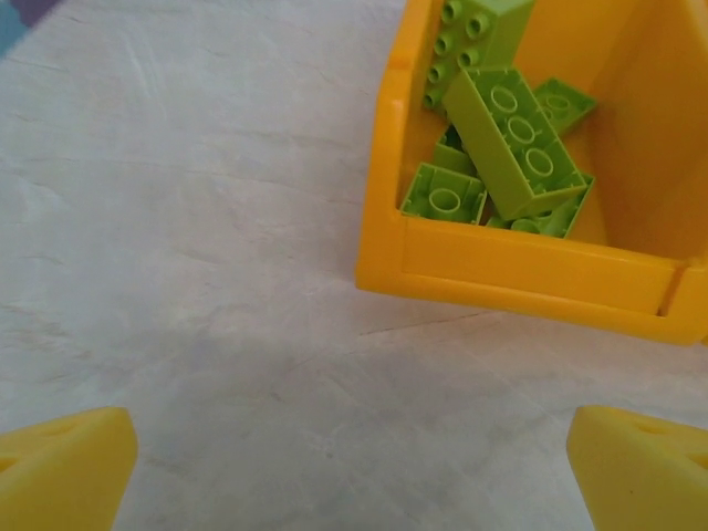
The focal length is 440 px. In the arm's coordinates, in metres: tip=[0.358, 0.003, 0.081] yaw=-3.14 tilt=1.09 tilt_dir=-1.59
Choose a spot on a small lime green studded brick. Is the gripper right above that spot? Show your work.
Small lime green studded brick: pixel (564, 104)
Spot straight below the gripper: (340, 485)
Error right in the picture ≈ 0.120 m
Error up in the picture ≈ 0.184 m
Picture right, in the arm's axes = (cos(yaw), sin(yaw)) = (cos(-3.14), sin(-3.14)) = (-1.000, -0.002)
Picture up, in the arm's axes = (-sin(yaw), cos(yaw)) = (0.002, -1.000)
Move = error right * picture right + error up * picture up = 0.120 * (-1.000, -0.002) + 0.184 * (0.002, -1.000) = (-0.120, -0.184) m
New position = tip + move = (0.358, 0.003) + (-0.120, -0.184) = (0.238, -0.181) m
Distance to move = sqrt((-0.120)^2 + (-0.184)^2) = 0.220 m
Lined up (within 0.02 m)? 0.220 >= 0.02, so no
